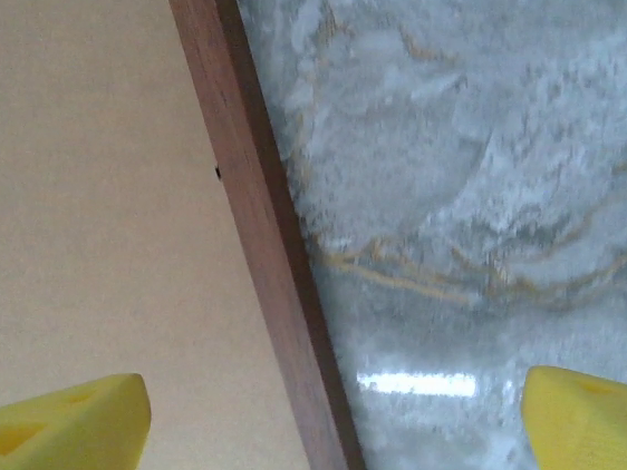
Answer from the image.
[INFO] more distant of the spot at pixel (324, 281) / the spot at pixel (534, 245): The spot at pixel (324, 281)
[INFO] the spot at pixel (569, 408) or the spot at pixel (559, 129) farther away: The spot at pixel (559, 129)
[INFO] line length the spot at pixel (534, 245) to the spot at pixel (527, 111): 4.0 cm
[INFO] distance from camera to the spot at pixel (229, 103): 13.6 cm
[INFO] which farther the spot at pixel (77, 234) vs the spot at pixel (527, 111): The spot at pixel (77, 234)
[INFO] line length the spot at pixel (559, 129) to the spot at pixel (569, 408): 7.8 cm
